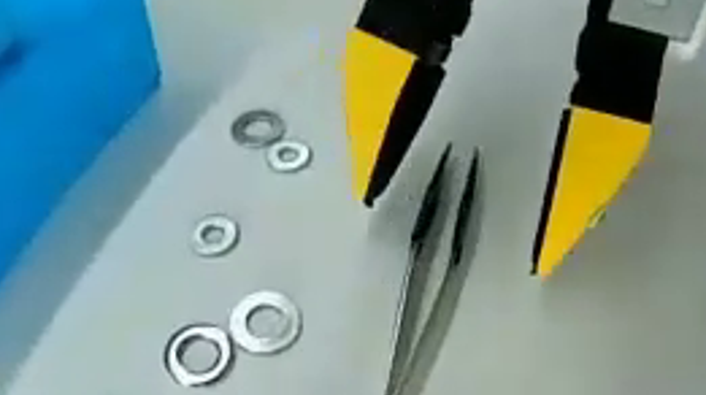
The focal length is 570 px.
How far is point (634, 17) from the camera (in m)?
0.119
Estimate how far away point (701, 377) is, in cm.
13.8
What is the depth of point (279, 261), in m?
0.167
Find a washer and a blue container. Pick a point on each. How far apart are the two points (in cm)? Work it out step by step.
Washer: at (277, 336), depth ≈ 15.0 cm
Blue container: at (66, 58), depth ≈ 16.7 cm
Difference in the image plane ≈ 11.2 cm
Depth difference = 16.7 - 15.0 = 1.7 cm
Straight-line distance = √(difference in the image plane² + depth difference²) = √(11.2² + 1.7²) = 11.3 cm
